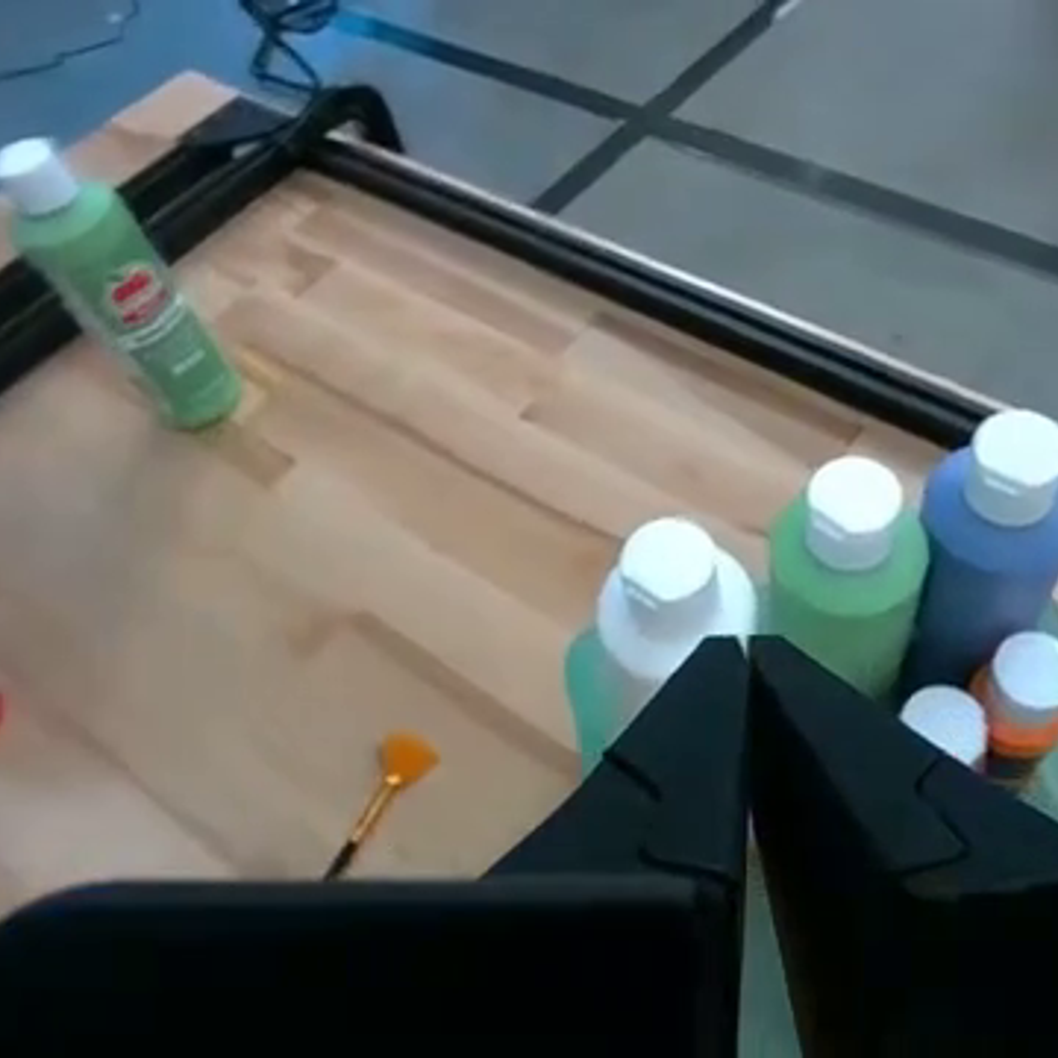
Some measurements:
i wonder if the bottle located at (77, 236) is wider than 0.1 metres
no
Could you estimate how far the bottle located at (77, 236) is from the camera?
around 0.435 metres
